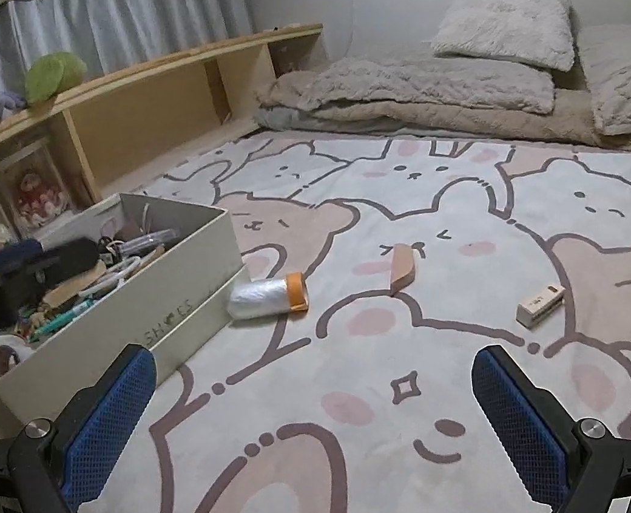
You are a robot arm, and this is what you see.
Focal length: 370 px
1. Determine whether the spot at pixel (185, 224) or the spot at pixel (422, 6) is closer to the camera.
The spot at pixel (185, 224).
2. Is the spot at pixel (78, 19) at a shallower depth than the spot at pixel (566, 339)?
No.
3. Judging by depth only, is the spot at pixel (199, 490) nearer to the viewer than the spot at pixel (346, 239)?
Yes.
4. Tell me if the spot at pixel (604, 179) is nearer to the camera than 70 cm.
Yes.
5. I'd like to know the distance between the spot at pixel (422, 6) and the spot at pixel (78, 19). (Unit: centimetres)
Roughly 112.9 cm.
